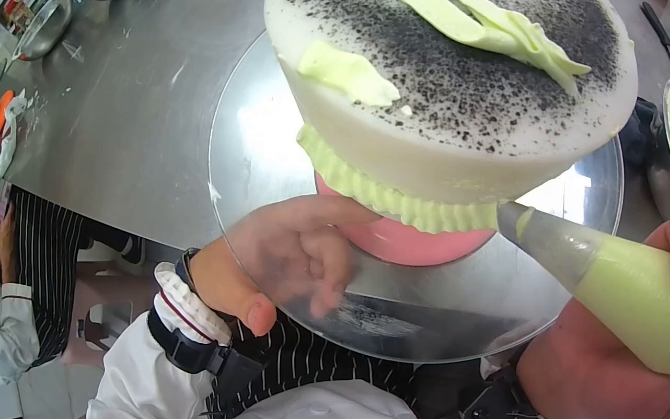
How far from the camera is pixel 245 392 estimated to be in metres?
0.434

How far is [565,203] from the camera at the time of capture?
0.255 m

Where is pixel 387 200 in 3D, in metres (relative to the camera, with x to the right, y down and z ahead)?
(0.020, -0.003, 0.124)

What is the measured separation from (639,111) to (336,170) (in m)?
0.390

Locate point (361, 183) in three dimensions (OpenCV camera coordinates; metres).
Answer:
(0.010, -0.010, 0.124)

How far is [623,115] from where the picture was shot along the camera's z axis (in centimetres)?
7.0

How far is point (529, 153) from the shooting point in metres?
0.071

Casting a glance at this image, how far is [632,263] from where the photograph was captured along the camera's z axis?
0.229 feet

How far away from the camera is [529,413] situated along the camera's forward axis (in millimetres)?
145

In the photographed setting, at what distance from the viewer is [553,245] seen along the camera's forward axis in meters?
0.092

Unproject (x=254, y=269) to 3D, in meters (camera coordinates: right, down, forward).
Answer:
(-0.054, 0.039, 0.207)

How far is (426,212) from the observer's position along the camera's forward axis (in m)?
0.121

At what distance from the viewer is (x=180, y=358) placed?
0.233 meters
